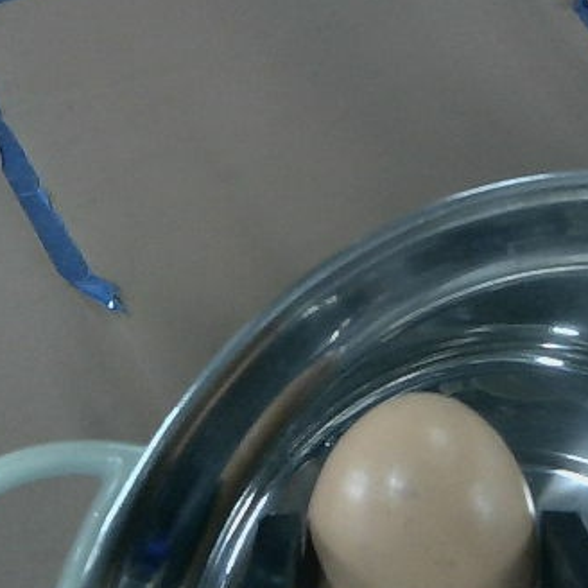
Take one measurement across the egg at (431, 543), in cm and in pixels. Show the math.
Physical size ≈ 3.9 cm
Edges: (312, 543), (535, 543)
Size in the image = 535 − 312 = 223 px
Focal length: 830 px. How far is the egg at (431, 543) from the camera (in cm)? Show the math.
Depth = focal length × physical size / size in the image = 830 × 3.9 / 223 = 14.5 cm
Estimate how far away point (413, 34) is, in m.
0.347
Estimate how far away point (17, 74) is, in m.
0.315
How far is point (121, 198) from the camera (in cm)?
30.5
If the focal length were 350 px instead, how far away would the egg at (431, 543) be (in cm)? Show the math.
Depth = focal length × physical size / size in the image = 350 × 3.9 / 223 = 6.1 cm
